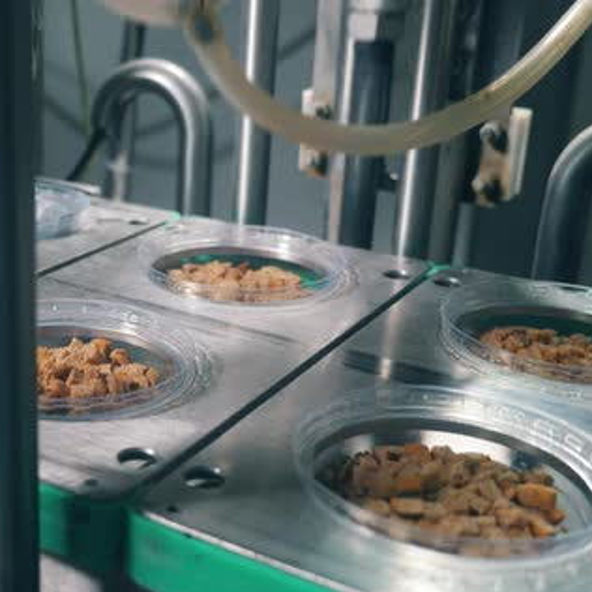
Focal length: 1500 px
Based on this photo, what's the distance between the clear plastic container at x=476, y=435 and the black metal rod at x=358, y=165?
Approx. 23.6 centimeters

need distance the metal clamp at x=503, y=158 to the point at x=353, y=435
Approx. 25.7 centimeters

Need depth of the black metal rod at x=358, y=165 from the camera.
Approx. 77.8 centimeters

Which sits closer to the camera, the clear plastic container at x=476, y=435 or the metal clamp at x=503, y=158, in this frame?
The clear plastic container

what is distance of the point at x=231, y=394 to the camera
Approx. 58.5 centimeters

